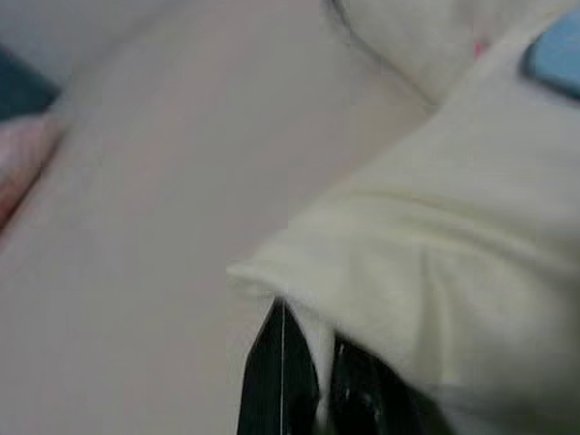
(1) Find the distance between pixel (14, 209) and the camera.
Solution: around 87.9 cm
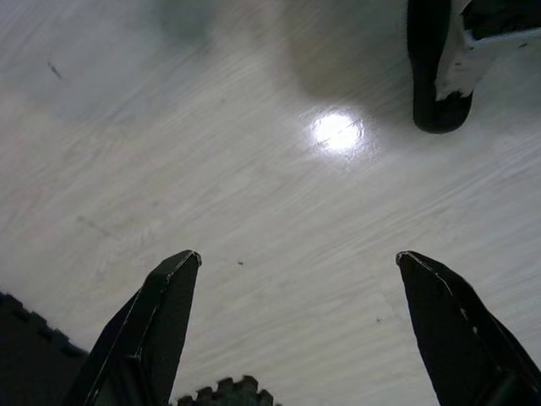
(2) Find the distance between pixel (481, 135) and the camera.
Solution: around 43.6 cm
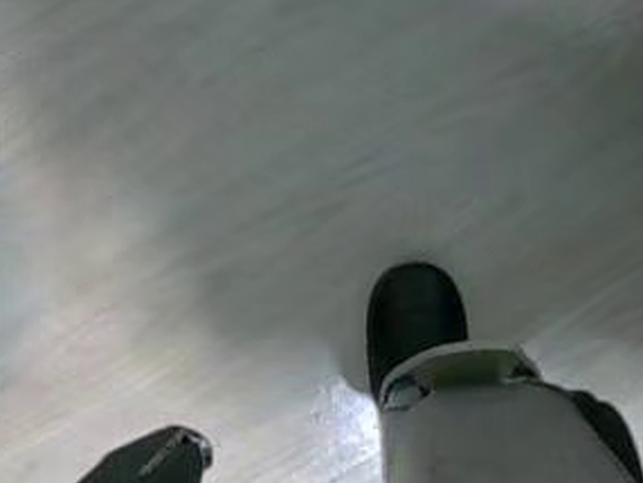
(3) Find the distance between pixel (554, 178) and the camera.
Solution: around 61.6 cm
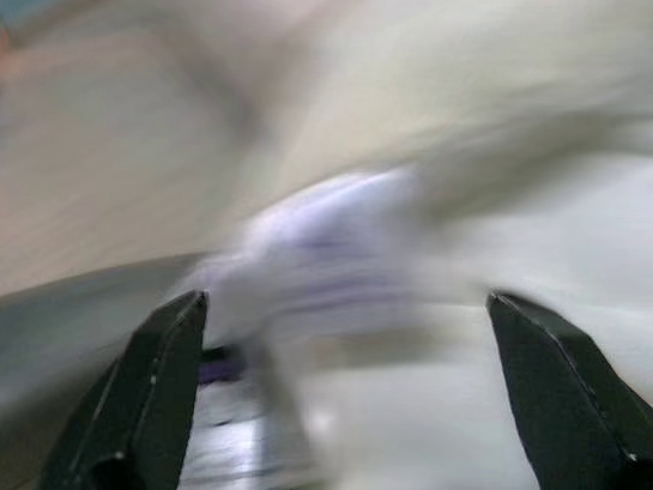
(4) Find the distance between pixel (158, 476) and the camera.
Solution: around 7.3 cm
